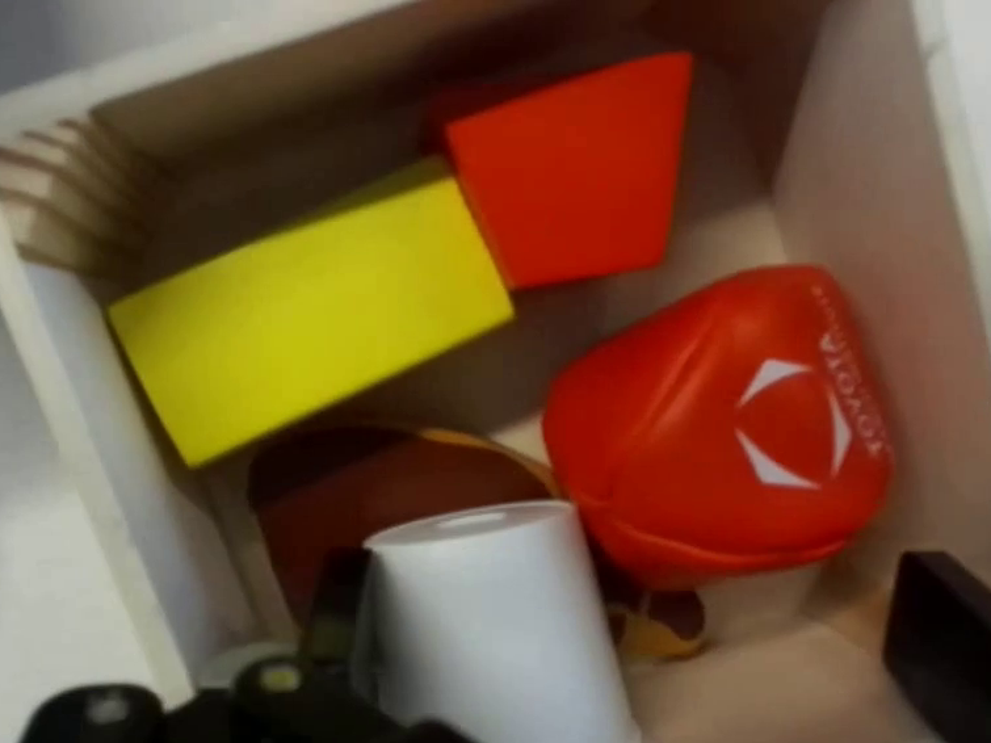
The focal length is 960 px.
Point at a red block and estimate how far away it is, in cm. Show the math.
Pixel: (565, 155)
Endpoints: (472, 208), (680, 153)
Apparent size = sqrt((680 - 472)**2 + (208 - 153)**2) = 215 px
True size ~ 3.4 cm
Distance from the camera = focal length * true size / apparent size = 960 * 3.4 / 215 = 15.2 cm
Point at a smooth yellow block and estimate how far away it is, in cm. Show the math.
Pixel: (297, 319)
Endpoints: (144, 390), (480, 234)
Apparent size = sqrt((480 - 144)**2 + (390 - 234)**2) = 370 px
True size ~ 5.9 cm
Distance from the camera = focal length * true size / apparent size = 960 * 5.9 / 370 = 15.3 cm
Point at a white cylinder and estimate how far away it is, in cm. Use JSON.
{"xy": [500, 667], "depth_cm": 14.9}
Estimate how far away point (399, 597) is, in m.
0.15
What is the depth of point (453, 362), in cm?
18.9
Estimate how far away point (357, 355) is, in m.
0.16
